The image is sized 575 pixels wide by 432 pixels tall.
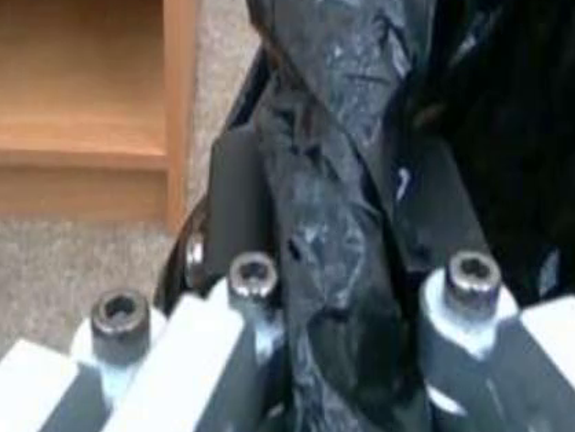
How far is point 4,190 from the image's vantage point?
1.867ft

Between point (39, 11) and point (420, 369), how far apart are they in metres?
0.628

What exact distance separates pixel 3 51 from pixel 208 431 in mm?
598

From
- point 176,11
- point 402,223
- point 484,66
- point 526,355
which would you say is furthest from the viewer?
point 176,11

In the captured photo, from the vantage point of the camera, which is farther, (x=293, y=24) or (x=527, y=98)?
(x=527, y=98)

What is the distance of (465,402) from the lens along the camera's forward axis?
3.84 inches

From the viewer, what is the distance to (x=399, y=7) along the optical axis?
11.4cm

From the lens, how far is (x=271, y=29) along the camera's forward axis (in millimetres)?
120

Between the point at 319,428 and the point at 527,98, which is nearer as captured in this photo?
the point at 319,428

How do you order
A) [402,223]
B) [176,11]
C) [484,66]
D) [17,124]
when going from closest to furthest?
[402,223] < [484,66] < [176,11] < [17,124]

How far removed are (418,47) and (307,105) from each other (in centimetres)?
2.1

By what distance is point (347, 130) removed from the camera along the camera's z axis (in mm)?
107

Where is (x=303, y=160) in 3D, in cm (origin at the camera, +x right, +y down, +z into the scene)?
(0.2, -0.7, 10.8)

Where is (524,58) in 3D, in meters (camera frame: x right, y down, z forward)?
(0.062, -0.031, 0.176)

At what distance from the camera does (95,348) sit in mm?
93

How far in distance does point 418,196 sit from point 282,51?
30 mm

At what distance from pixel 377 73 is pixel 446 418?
0.041m

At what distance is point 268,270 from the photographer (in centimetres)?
10.1

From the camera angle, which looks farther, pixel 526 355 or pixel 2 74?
pixel 2 74

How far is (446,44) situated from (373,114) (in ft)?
0.180

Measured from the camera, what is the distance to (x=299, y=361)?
9.4 centimetres

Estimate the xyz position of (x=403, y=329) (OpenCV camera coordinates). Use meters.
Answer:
(0.017, 0.012, 0.100)

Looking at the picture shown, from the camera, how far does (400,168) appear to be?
0.114 metres
